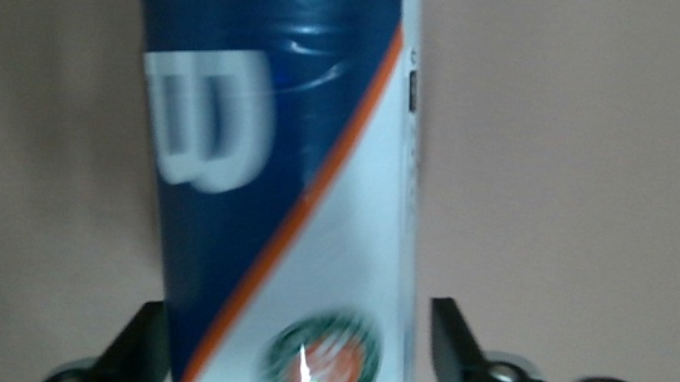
The distance from the camera to the can near [287, 147] comes out to 0.100 meters.
